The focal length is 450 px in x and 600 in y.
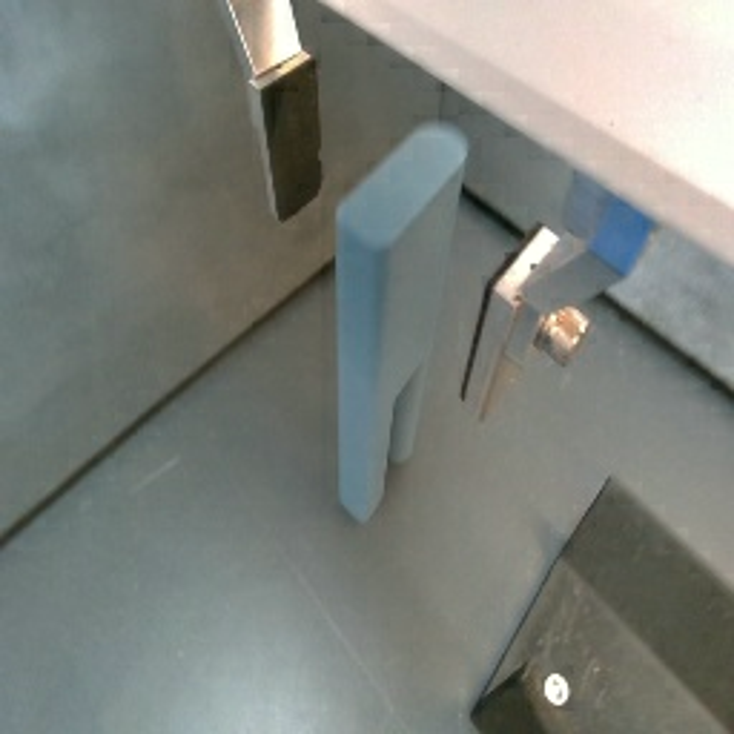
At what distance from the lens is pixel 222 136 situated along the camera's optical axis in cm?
28.1

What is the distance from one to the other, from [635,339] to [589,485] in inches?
3.98

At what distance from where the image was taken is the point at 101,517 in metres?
0.243

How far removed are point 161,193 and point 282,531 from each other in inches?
6.46

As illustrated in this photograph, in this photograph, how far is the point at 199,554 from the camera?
23.5 centimetres

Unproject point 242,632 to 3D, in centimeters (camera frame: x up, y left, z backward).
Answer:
(-9.8, 5.7, -21.9)

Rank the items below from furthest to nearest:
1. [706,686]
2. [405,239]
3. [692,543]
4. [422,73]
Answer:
[422,73]
[692,543]
[706,686]
[405,239]

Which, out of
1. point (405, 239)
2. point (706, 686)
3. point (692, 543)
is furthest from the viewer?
point (692, 543)

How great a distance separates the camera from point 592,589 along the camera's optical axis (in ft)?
0.734

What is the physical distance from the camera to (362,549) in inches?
9.39

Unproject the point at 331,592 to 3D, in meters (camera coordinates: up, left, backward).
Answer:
(-0.086, 0.014, -0.228)

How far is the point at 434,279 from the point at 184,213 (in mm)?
173

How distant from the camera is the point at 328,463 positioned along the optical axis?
26.1 cm

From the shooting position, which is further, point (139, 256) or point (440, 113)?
point (440, 113)

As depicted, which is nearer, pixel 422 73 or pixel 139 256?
pixel 139 256

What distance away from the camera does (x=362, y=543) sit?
24.0 centimetres

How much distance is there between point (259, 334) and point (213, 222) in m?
0.061

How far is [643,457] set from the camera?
266 millimetres

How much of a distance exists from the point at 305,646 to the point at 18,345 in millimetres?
188

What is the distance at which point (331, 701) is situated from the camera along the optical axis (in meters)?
0.206

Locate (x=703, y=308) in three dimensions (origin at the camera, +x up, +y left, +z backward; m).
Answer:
(0.028, -0.223, -0.286)

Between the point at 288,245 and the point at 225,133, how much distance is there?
0.215 ft

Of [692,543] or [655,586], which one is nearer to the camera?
[655,586]
